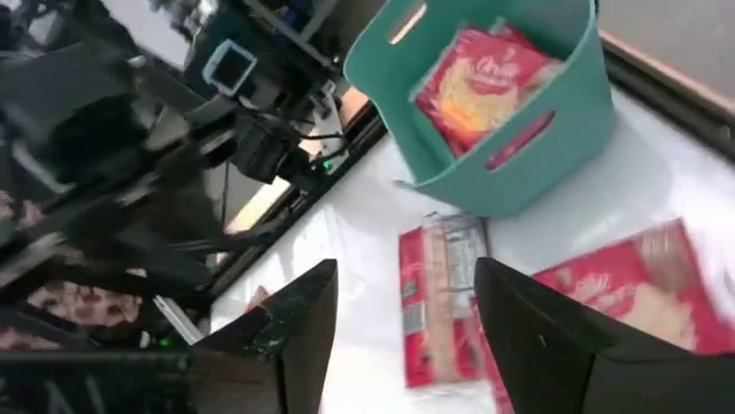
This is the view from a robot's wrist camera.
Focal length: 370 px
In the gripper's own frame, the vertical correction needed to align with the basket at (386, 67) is 6 cm up.
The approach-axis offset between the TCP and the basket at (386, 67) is 39 cm.
